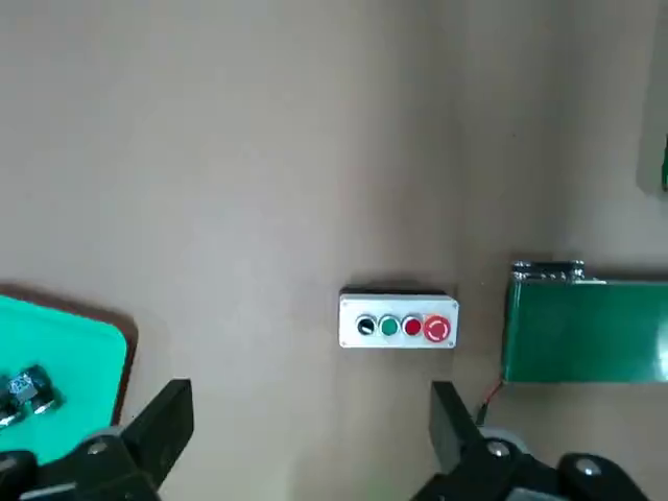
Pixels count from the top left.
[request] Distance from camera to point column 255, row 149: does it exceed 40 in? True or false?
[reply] false
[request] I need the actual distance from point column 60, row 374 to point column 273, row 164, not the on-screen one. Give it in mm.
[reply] 479 mm
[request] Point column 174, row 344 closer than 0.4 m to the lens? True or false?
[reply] false
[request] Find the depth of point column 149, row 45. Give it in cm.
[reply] 58.2 cm
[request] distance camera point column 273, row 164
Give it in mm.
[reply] 610 mm
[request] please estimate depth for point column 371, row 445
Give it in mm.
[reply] 681 mm
